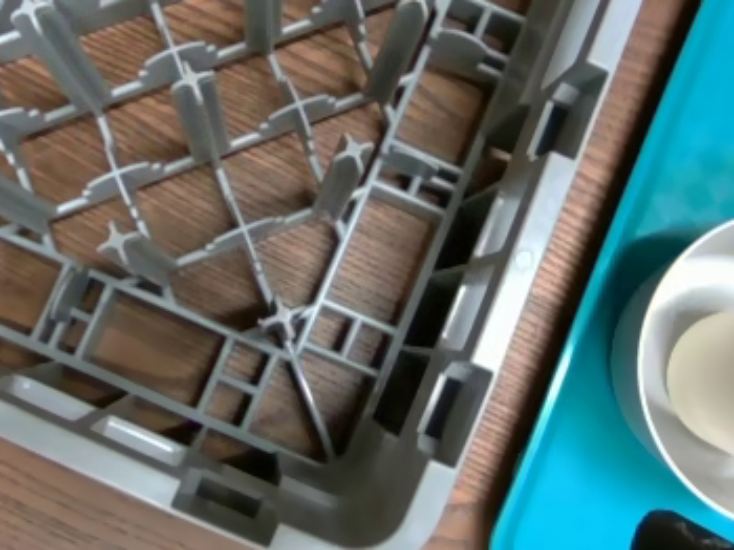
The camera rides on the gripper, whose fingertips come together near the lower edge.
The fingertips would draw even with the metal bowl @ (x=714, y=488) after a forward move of 5.5 inches.
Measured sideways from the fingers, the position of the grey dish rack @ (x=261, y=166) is 0.7 inches left.
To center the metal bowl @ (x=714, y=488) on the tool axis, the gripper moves 6.5 inches right and 4.6 inches down.
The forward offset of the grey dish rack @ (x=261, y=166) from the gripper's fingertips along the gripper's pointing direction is 8.5 inches.
